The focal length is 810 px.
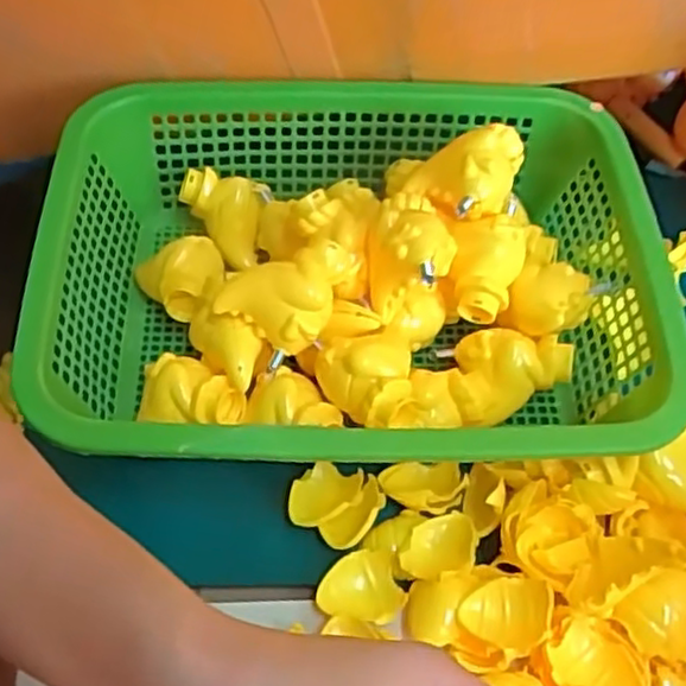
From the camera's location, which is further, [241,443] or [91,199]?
[91,199]

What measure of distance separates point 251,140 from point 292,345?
0.566 feet

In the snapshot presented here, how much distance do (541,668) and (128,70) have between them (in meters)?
0.427

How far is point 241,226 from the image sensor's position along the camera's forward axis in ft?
1.788

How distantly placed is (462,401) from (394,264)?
0.086 metres

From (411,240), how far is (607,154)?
0.504ft

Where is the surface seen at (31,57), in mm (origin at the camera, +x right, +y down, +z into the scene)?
(-198, -181, 507)

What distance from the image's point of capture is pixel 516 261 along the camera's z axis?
488 mm

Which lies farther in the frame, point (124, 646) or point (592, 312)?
point (592, 312)

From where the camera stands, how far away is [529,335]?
484 millimetres

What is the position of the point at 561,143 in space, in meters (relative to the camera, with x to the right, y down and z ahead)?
(0.141, -0.129, 0.533)

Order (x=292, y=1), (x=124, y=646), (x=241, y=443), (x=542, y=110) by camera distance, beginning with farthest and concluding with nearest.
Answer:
1. (x=542, y=110)
2. (x=292, y=1)
3. (x=241, y=443)
4. (x=124, y=646)

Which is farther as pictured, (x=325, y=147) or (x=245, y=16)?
(x=325, y=147)

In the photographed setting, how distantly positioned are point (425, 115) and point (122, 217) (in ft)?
0.694

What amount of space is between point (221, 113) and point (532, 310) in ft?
0.773

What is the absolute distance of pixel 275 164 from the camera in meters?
0.563

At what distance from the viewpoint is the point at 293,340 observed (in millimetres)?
447

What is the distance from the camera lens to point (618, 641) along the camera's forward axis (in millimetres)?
396

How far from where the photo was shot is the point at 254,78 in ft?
1.760

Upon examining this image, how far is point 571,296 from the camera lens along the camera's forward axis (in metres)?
0.489

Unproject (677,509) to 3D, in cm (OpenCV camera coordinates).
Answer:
(17.2, 8.6, 42.4)

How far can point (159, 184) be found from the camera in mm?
561

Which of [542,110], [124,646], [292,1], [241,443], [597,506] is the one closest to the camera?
[124,646]
